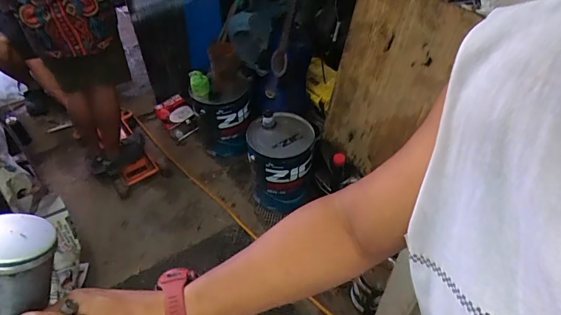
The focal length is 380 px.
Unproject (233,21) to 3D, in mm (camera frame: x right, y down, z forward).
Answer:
(-221, -640, 1791)

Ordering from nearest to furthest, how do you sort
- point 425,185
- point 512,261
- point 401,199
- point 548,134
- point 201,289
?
point 548,134
point 512,261
point 425,185
point 401,199
point 201,289

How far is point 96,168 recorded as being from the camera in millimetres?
1891

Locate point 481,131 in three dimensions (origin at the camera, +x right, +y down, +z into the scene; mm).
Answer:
(131, -17, 248)

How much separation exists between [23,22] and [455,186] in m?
1.451

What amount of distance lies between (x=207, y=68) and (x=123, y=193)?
0.836 m

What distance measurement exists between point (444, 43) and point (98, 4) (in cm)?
116.8

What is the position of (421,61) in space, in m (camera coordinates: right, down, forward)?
(0.486, -0.329, 1.312)

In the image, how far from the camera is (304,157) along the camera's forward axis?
1548 mm

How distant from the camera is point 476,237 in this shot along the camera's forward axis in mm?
277

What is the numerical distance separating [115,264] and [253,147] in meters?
0.874

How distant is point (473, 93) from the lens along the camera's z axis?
9.84 inches

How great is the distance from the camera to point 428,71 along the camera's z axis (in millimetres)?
1279

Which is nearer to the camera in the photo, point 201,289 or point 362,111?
point 201,289

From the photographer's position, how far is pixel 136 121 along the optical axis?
84.72 inches

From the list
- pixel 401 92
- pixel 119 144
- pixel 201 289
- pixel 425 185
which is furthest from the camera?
pixel 119 144

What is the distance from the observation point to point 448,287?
0.316 meters

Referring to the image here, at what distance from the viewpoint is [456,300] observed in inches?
12.14

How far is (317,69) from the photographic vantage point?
1.965 m

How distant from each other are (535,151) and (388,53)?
4.260 feet

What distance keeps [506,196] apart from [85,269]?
1.744 m

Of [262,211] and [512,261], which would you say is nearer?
[512,261]

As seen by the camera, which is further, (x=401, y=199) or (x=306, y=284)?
(x=306, y=284)
